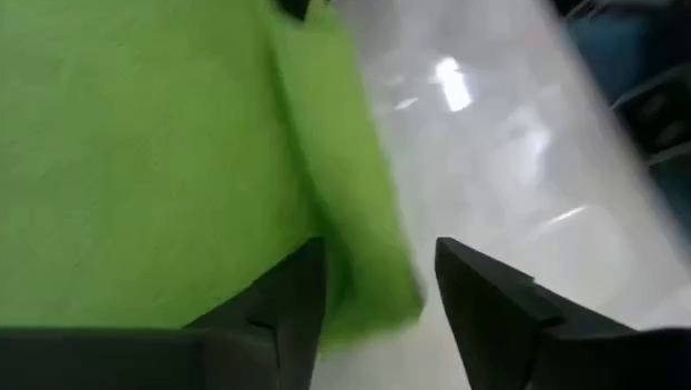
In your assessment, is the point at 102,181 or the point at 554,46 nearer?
the point at 102,181

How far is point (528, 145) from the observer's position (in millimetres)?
197

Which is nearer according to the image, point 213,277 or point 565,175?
point 213,277

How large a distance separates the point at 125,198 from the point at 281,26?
0.292ft

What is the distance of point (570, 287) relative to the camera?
0.171 metres

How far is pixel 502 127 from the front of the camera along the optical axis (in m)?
0.194

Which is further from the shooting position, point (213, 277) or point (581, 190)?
point (581, 190)

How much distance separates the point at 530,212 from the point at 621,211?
76 mm

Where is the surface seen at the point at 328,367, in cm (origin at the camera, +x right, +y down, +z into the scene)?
(-0.5, 5.6, 11.5)

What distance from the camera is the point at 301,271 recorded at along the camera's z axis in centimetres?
8.1

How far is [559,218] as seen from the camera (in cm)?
18.6

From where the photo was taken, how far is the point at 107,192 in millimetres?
108

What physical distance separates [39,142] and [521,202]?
0.637 ft

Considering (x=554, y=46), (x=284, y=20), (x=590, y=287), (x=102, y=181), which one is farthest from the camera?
(x=554, y=46)

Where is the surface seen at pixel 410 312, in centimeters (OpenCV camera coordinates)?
(2.3, 4.1, 12.5)

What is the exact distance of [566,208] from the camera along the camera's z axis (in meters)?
0.191

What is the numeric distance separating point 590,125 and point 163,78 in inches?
9.65

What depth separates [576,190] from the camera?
0.199m

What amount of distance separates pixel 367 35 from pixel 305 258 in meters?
0.131

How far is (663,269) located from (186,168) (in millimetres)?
259

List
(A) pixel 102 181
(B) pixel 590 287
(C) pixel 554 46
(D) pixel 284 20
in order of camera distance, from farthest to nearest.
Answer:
(C) pixel 554 46 → (B) pixel 590 287 → (D) pixel 284 20 → (A) pixel 102 181

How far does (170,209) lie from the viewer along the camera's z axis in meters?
0.113

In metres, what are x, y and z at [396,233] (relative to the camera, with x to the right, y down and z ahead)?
(0.019, 0.014, 0.130)
